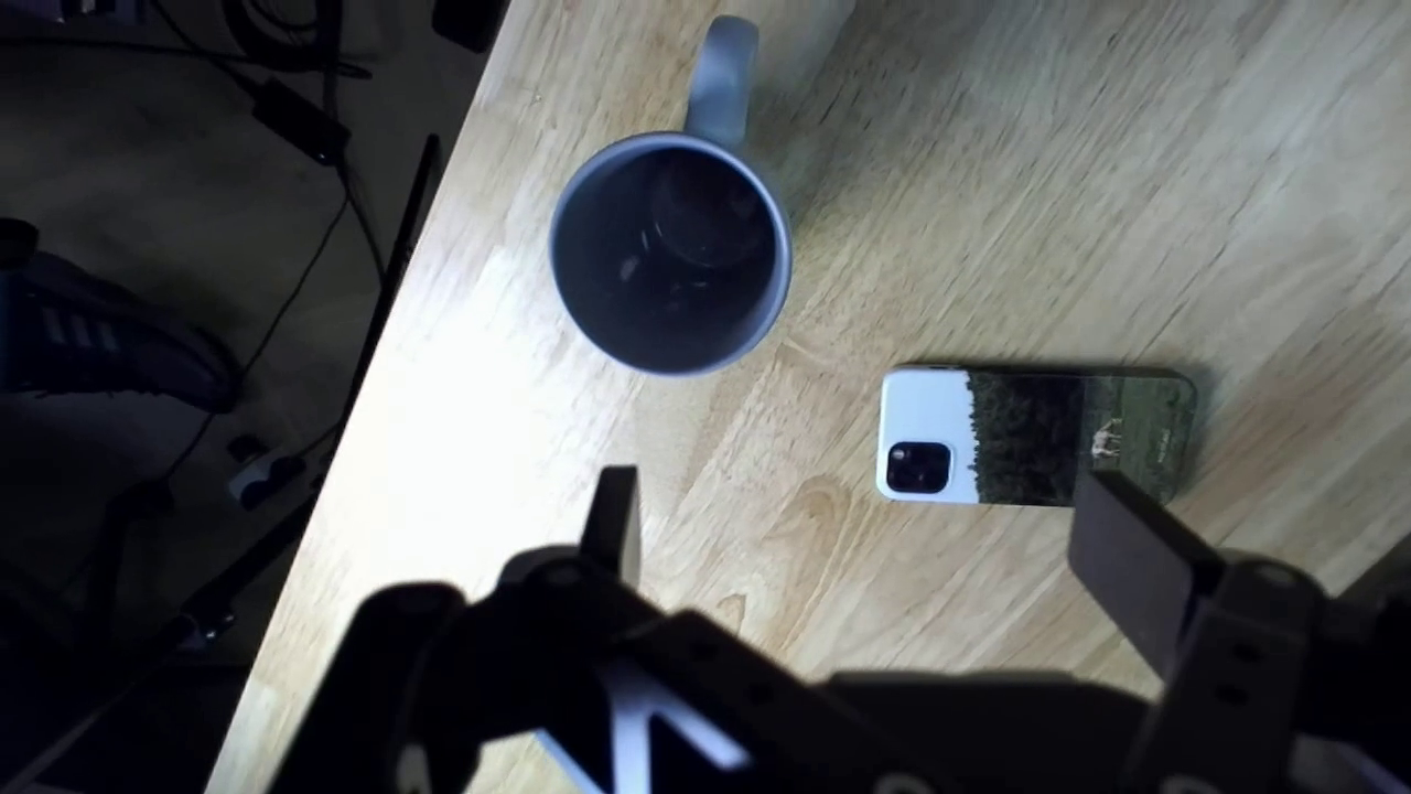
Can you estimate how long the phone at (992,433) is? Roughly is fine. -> Around 15 centimetres long.
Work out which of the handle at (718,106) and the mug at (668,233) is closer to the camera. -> Closer: the handle
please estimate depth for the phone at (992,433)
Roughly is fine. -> Maybe 41 centimetres.
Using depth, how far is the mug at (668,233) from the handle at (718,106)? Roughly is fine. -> About 12 centimetres apart.
